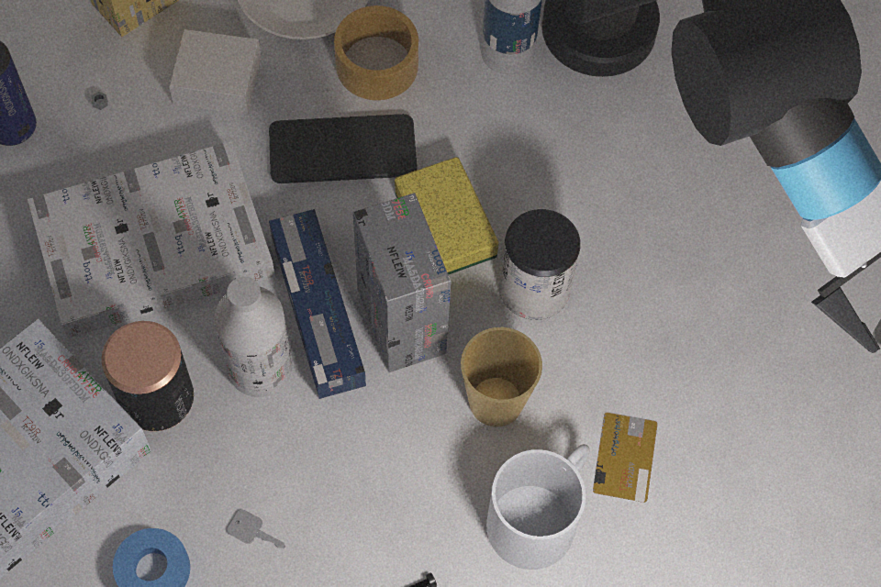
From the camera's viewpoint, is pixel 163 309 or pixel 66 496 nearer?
pixel 66 496

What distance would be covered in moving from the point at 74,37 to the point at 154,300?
0.355 meters

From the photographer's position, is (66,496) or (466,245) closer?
(66,496)

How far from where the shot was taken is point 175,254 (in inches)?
62.80

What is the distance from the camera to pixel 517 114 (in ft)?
5.629

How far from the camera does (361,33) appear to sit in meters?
1.741

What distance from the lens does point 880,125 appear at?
1720 mm

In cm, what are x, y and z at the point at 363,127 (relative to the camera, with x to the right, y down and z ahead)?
(-8.3, -18.0, 169.5)

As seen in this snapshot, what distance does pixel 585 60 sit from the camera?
5.616 ft

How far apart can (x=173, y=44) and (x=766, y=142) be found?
0.800 m

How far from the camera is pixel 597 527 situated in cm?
151.9

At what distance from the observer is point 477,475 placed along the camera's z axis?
5.049 feet

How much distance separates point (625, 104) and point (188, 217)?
49.2 cm

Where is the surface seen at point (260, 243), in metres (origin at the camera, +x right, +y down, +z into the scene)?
(-0.184, -0.051, 1.603)

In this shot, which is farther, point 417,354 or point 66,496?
point 417,354

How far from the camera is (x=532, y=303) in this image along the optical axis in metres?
1.571

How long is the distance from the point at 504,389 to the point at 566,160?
0.906 ft
